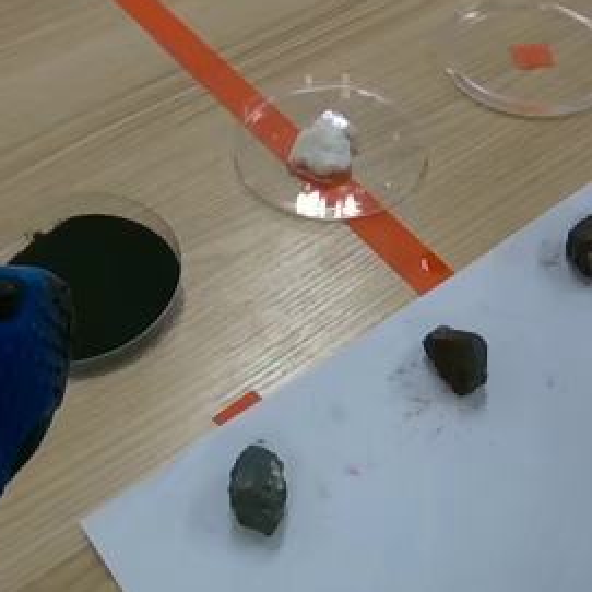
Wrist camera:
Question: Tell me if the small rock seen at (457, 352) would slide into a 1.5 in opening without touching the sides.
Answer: Yep

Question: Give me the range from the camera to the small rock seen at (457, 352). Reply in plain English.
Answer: It's 12.9 in away.

